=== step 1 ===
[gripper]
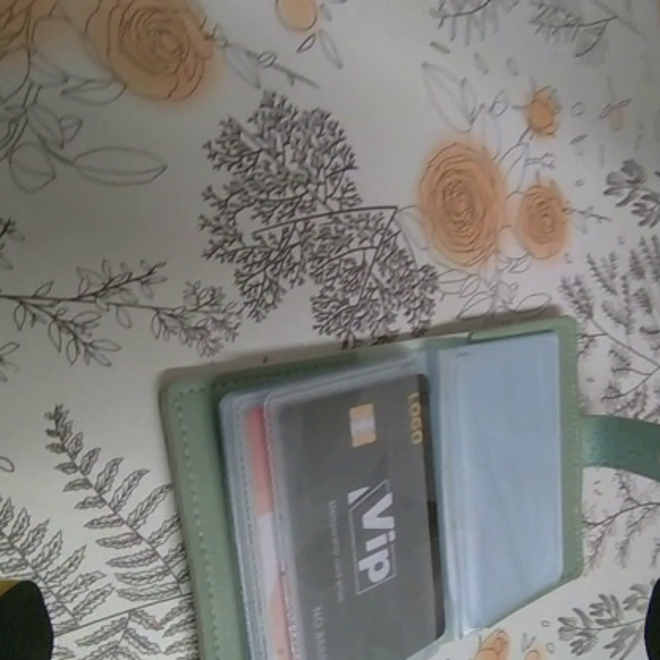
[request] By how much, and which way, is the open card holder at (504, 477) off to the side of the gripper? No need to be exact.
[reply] Right 6cm
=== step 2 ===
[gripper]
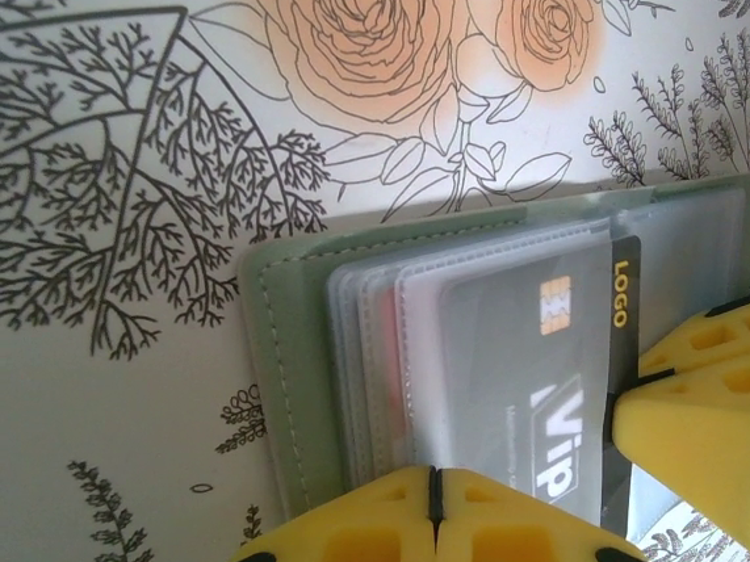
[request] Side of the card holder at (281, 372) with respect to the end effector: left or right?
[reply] Left
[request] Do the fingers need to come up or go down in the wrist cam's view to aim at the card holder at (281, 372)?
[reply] Up
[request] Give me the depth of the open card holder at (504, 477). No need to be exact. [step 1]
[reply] 21cm
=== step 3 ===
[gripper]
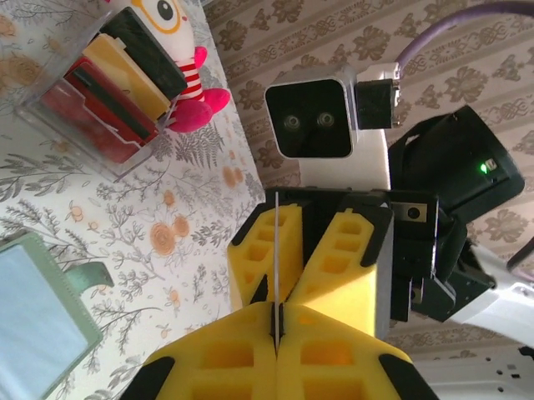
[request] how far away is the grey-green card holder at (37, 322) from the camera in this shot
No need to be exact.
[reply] 23cm
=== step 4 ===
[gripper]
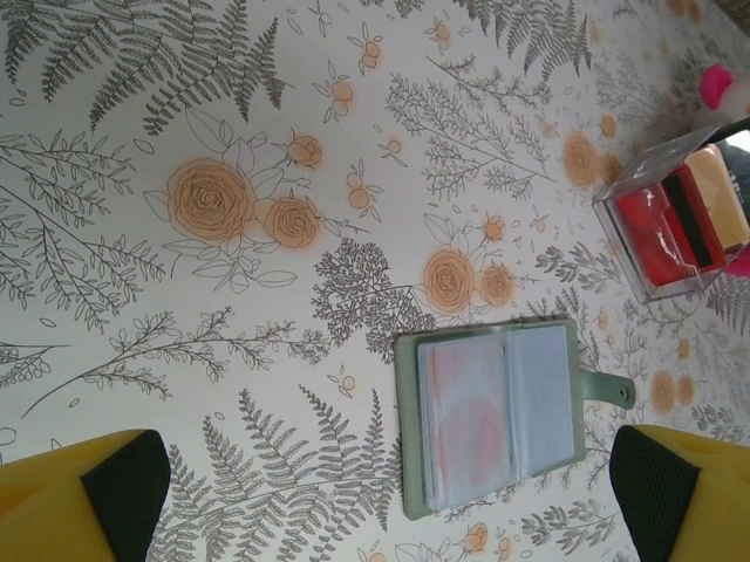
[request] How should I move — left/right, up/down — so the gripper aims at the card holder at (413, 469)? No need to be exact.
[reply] Right 2cm; down 14cm
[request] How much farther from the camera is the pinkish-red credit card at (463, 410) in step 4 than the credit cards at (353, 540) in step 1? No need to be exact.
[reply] 10cm
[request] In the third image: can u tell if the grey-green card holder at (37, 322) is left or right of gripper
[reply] Left
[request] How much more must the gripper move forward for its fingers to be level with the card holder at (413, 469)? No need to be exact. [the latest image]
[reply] 12cm
